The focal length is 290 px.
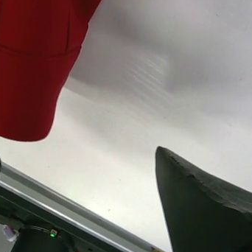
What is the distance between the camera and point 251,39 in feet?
0.46

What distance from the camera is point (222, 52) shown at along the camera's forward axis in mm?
148

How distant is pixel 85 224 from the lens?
1.014 ft

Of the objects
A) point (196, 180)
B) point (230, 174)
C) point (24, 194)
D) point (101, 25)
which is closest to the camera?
point (196, 180)

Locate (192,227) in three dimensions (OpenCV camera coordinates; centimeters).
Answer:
(2.2, 3.5, 10.4)

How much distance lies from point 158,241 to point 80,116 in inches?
6.83

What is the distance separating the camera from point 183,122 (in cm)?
18.5

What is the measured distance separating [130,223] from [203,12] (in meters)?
0.22

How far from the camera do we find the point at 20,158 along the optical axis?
260mm

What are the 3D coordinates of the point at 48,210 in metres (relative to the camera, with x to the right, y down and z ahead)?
(-0.083, 0.090, 0.304)

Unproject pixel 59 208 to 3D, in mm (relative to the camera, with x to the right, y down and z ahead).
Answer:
(-69, 87, 302)

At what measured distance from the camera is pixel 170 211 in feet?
0.42

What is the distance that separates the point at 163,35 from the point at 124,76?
0.03 meters

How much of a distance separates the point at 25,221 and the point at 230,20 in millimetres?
295

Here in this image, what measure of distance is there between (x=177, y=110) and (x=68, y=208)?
7.09 inches

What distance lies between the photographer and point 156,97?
176mm

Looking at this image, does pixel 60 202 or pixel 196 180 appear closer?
pixel 196 180

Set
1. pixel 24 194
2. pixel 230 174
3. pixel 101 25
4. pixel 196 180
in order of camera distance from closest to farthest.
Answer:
pixel 196 180
pixel 101 25
pixel 230 174
pixel 24 194

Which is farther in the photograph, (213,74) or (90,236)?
(90,236)

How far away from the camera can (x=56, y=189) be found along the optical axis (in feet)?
0.93

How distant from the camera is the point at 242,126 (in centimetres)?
17.8

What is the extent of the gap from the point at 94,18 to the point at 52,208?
8.57 inches

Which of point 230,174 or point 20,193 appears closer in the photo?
point 230,174
